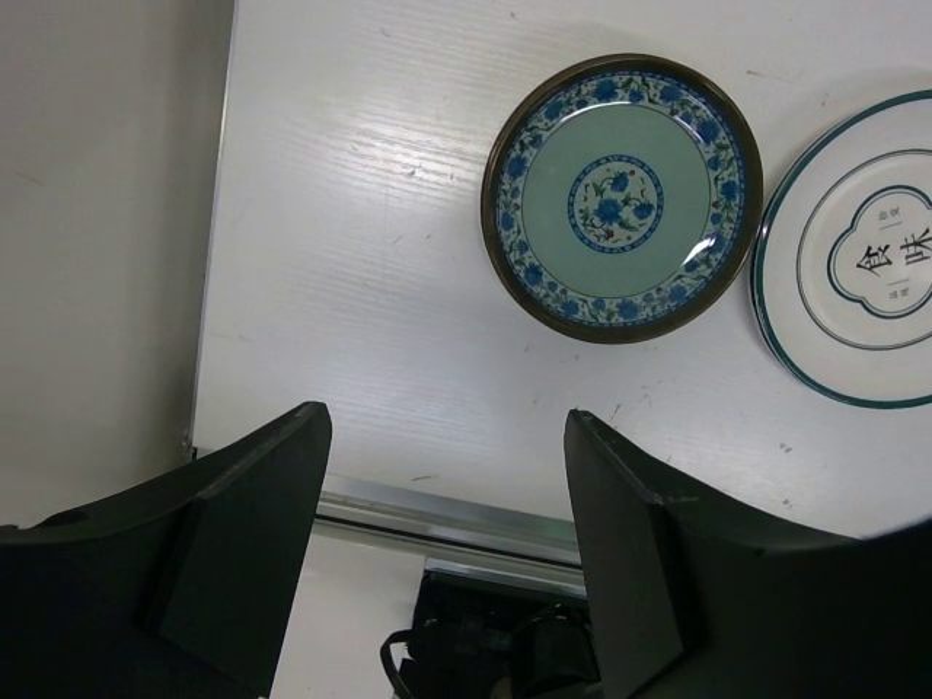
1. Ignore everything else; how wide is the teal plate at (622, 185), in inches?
Best guess: 5.9 inches.
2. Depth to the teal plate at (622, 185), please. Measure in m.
Somewhere near 0.314 metres.
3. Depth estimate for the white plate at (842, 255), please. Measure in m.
Roughly 0.336 metres.
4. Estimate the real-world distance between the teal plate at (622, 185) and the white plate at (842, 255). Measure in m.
Just about 0.143 metres.
